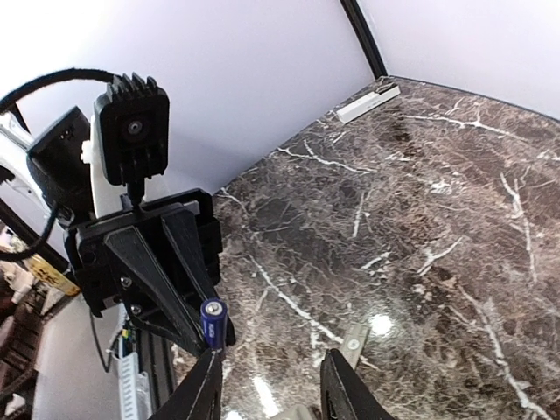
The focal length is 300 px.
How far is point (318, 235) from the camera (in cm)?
43.4
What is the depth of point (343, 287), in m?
0.350
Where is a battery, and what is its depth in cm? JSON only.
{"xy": [213, 322], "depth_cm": 11.5}
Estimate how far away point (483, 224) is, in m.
0.299
